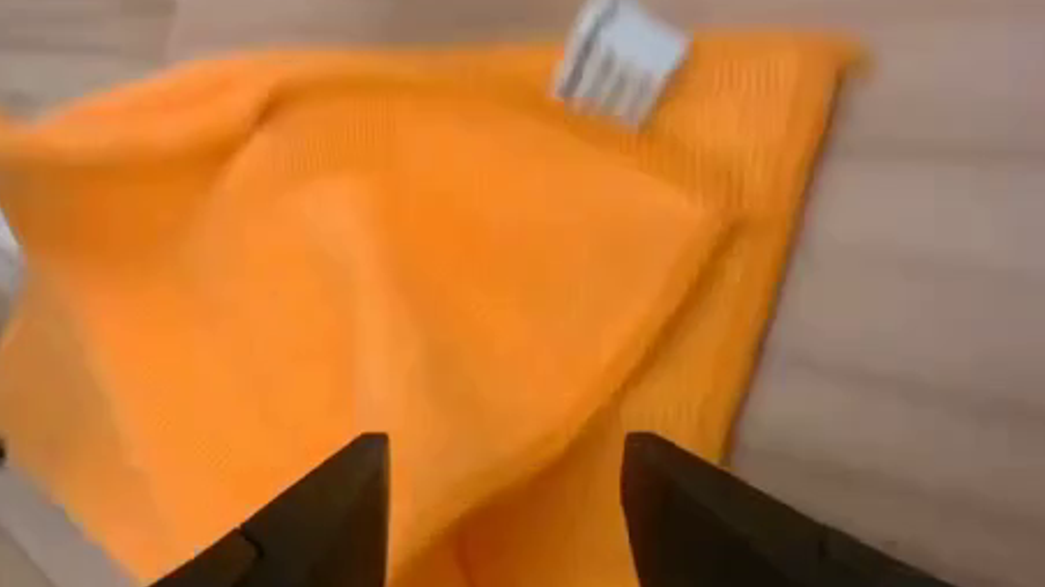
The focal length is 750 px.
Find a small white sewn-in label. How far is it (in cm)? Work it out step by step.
Position in the image: (623, 54)
Edge pixels: (570, 35), (667, 84)
Size in pixels = √((667 − 570)² + (84 − 35)²) = 109 px
True size ≈ 2.2 cm
Depth = focal length × true size / size in pixels = 750 × 2.2 / 109 = 15.1 cm
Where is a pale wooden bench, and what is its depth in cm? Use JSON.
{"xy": [1009, 308], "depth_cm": 11.7}
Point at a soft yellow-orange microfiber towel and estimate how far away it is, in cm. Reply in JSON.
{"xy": [405, 280], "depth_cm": 17.5}
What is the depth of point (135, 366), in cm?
23.9
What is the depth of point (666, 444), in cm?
10.1
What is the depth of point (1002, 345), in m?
0.12
